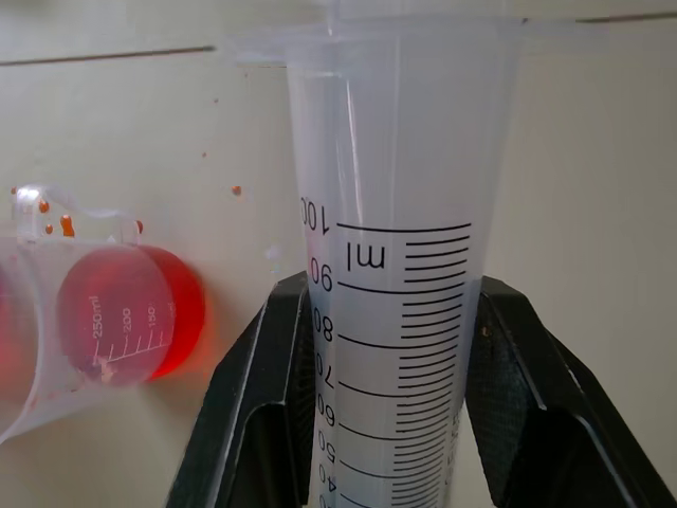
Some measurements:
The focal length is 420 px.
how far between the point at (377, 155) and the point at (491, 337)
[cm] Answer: 3.7 cm
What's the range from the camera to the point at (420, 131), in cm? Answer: 6.1 cm
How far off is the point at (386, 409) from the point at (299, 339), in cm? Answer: 2.3 cm
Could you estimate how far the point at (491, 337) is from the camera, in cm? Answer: 7.3 cm
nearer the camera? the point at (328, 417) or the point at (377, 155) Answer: The point at (377, 155)
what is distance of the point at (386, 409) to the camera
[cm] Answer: 7.7 cm
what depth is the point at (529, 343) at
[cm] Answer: 6.5 cm
